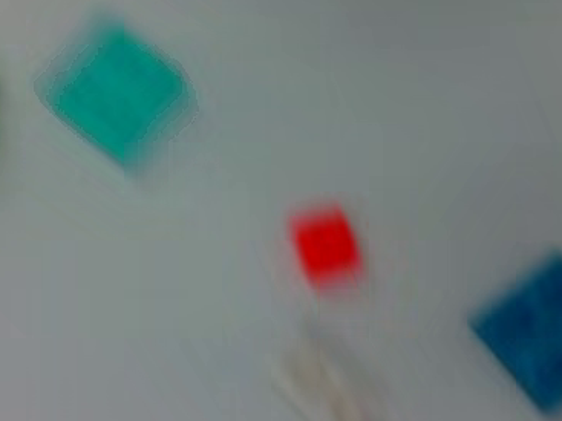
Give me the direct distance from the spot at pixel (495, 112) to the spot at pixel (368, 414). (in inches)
Approx. 4.3 in

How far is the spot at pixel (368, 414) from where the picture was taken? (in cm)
Approx. 28.0 cm

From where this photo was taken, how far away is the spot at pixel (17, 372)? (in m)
Approx. 0.280 m

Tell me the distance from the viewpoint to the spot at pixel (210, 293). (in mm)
Approx. 290 mm

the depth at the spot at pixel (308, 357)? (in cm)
Approx. 28.5 cm

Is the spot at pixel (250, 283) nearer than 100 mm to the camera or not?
No

